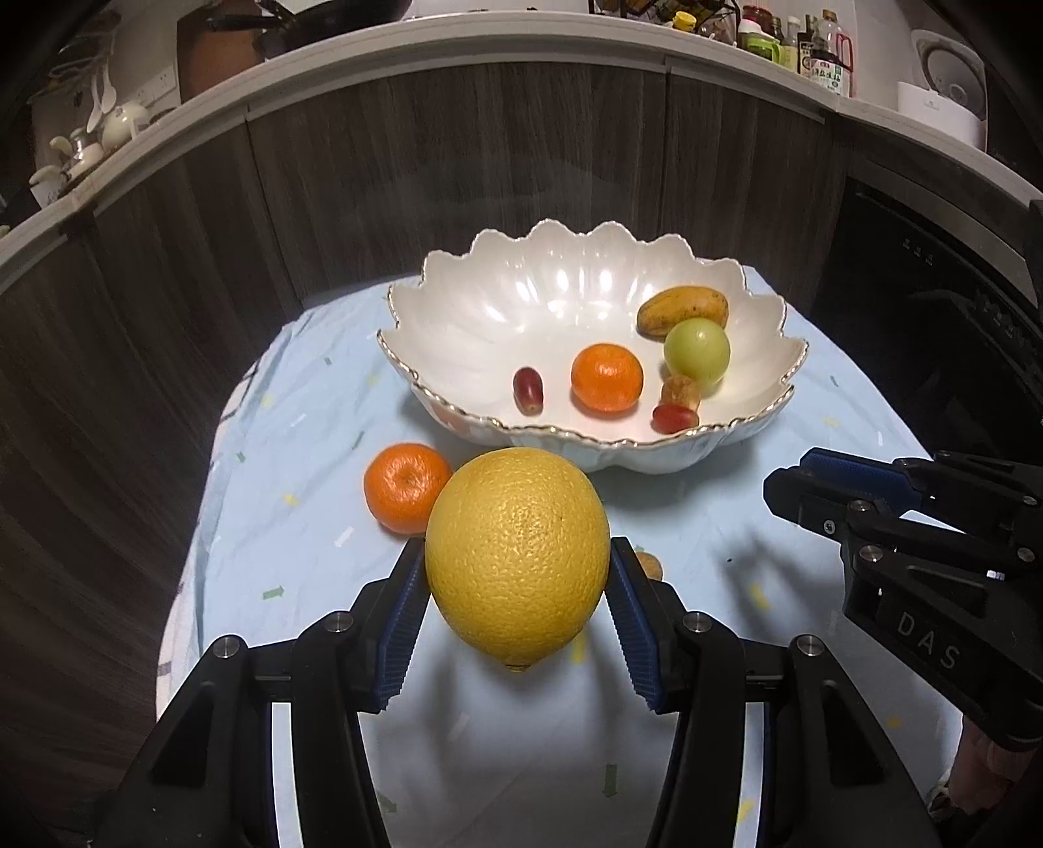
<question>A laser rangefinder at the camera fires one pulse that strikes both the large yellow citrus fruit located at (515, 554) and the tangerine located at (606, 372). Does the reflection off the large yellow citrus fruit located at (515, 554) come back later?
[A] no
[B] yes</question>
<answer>A</answer>
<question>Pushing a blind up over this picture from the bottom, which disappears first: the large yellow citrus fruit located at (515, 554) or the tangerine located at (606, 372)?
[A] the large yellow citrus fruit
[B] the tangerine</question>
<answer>A</answer>
